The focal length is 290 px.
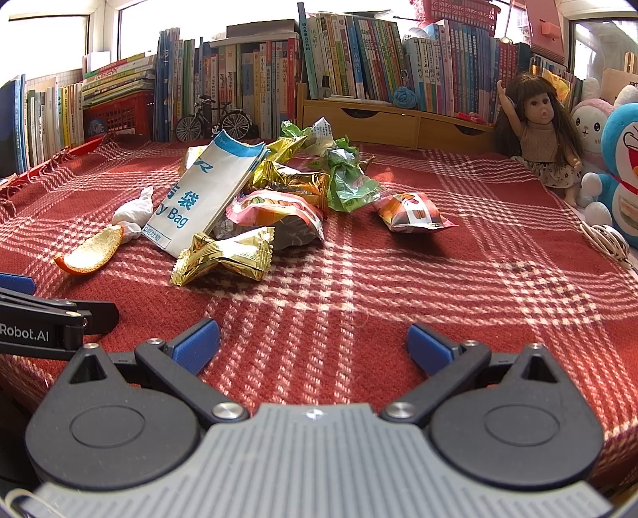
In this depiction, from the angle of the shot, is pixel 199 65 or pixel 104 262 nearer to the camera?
pixel 104 262

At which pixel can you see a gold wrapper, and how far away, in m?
[225, 261], 0.171 m

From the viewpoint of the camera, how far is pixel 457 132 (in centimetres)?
53.5

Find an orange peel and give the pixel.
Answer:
(90, 255)

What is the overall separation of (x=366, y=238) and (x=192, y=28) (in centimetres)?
66.0

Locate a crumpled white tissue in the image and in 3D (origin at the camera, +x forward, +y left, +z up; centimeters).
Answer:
(134, 211), at (21.4, 15.2, 3.5)

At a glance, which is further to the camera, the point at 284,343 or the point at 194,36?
the point at 194,36

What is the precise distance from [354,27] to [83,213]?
2.041ft

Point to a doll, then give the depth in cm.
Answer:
[544, 132], 40.5 cm

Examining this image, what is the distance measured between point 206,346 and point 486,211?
1.045ft

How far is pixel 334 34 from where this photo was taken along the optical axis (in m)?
0.522

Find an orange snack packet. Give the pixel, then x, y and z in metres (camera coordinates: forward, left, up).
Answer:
(411,213), at (0.221, -0.074, 0.031)

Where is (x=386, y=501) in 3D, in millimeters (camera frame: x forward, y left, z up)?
(32, -11, -37)

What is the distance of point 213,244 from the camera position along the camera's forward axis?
0.176 m

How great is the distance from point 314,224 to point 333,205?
0.202ft

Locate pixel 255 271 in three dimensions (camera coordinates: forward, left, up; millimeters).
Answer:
(180, 37, -11)

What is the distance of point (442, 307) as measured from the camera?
0.548ft

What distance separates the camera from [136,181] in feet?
1.137

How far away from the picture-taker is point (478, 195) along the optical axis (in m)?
0.344

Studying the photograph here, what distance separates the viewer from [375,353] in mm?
138

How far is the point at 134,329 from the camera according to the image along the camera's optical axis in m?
0.142

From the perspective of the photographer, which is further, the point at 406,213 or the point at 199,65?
the point at 199,65
